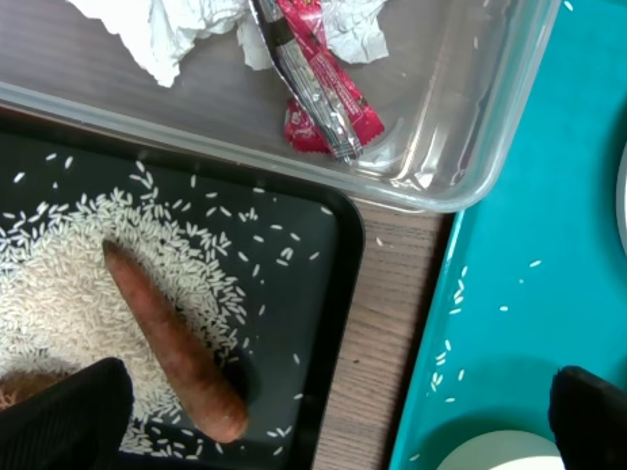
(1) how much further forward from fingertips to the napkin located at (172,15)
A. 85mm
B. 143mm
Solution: B.
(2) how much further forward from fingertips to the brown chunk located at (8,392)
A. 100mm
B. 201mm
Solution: A.
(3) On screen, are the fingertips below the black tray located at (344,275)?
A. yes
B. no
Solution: A.
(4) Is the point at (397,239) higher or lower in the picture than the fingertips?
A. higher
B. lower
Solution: A.
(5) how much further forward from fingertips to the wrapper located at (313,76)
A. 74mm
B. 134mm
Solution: B.
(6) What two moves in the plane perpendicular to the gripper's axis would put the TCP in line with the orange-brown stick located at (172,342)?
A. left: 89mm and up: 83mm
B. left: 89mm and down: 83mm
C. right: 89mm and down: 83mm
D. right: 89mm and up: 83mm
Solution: B.
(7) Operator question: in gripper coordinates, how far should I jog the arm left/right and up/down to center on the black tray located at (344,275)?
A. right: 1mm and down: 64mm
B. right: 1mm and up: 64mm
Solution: A.
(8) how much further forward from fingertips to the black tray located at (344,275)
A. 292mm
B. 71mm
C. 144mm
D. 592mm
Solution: C.
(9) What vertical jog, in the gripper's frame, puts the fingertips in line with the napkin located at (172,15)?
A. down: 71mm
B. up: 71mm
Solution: B.
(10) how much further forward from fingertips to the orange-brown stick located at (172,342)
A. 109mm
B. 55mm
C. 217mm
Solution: A.
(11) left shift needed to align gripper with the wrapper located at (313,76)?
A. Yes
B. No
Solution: A.
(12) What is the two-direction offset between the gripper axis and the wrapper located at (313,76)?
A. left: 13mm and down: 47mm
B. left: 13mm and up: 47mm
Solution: B.
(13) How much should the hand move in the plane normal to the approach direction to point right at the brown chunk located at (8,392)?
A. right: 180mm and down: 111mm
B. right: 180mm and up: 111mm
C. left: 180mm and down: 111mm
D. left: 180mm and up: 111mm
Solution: C.
